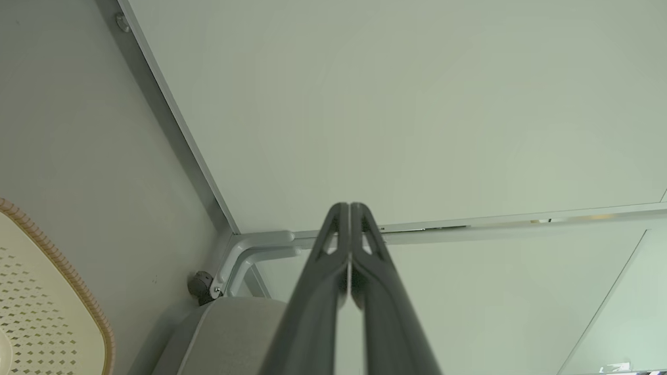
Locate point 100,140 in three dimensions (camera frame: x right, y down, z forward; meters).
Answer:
(-0.430, -0.086, 0.595)

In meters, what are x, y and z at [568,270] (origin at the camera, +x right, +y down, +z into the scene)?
(0.717, 0.252, 0.946)

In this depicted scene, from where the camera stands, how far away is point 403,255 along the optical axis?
950 millimetres

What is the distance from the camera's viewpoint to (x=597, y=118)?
64.5 centimetres

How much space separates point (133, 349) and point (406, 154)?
0.697 m

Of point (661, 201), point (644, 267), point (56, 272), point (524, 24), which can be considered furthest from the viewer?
point (644, 267)

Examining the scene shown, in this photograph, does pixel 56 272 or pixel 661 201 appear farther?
pixel 661 201

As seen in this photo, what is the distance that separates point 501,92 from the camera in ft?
2.085

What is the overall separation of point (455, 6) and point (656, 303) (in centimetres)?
123.0

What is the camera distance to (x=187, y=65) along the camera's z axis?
650 millimetres

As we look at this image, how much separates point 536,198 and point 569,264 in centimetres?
31.4

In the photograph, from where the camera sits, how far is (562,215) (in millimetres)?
817

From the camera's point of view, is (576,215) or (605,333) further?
(605,333)

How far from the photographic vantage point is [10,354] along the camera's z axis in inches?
15.70

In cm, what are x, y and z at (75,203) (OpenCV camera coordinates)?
(-43.3, 2.6, 53.6)

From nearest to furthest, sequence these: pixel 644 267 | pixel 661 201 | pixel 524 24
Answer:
pixel 524 24, pixel 661 201, pixel 644 267

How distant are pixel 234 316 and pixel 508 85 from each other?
2.373 ft

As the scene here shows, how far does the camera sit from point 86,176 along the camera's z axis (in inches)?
22.01

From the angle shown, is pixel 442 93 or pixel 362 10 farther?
pixel 442 93

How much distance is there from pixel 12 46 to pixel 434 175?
2.628 feet

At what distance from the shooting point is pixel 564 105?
2.090ft

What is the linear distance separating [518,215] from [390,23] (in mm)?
586

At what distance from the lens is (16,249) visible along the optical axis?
33.9 centimetres
